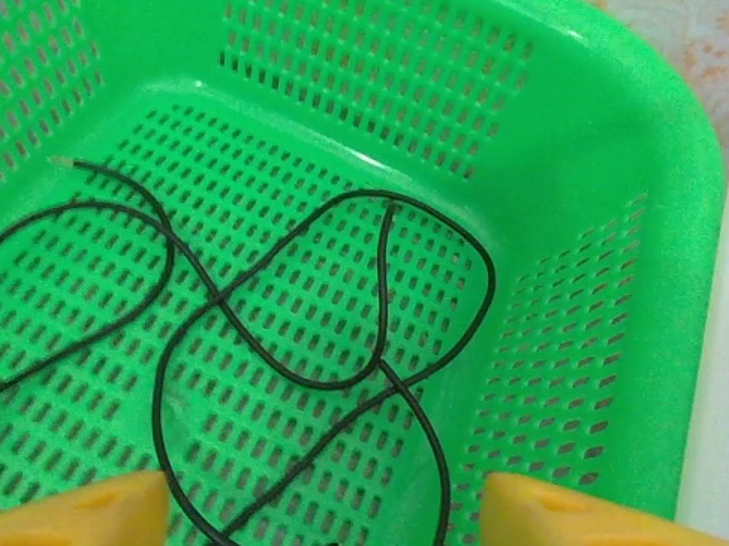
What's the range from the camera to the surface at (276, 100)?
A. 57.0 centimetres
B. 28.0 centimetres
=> B
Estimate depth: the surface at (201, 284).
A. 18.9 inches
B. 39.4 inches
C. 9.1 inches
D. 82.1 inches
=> C
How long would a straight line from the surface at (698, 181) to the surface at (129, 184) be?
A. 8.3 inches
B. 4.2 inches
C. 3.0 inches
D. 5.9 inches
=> A
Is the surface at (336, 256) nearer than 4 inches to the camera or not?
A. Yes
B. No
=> B
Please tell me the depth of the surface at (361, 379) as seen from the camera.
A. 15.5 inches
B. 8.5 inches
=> B
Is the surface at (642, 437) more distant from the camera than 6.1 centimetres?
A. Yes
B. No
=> A
